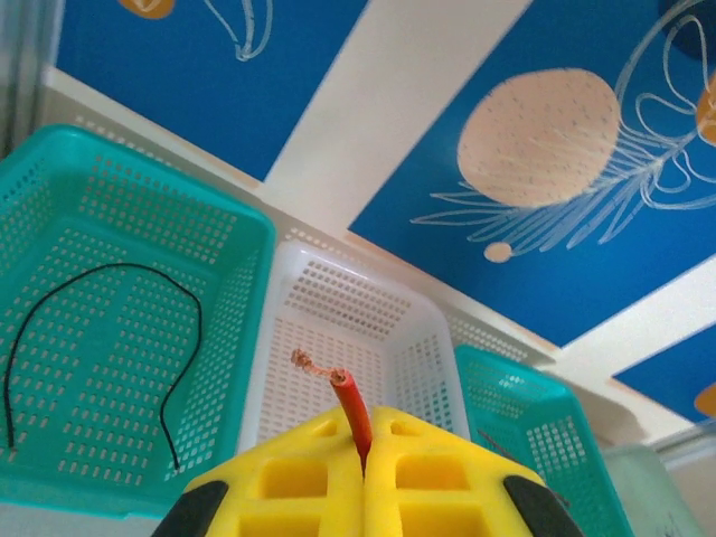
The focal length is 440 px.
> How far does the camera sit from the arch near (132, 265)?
The arch near (132, 265) sits about 515 millimetres away.
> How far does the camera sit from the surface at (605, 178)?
The surface at (605, 178) sits about 513 millimetres away.
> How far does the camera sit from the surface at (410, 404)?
The surface at (410, 404) sits about 579 millimetres away.
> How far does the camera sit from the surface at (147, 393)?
The surface at (147, 393) sits about 439 millimetres away.
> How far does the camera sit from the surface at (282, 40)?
The surface at (282, 40) sits about 439 millimetres away.
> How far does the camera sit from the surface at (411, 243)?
The surface at (411, 243) sits about 599 millimetres away.
